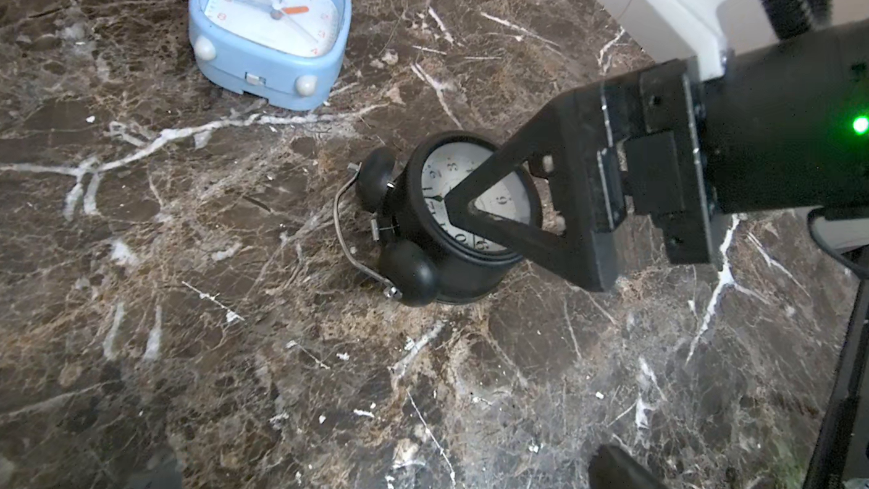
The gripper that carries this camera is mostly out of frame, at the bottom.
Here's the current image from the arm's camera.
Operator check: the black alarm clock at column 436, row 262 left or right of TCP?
Right

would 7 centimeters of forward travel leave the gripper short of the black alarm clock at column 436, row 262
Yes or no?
Yes

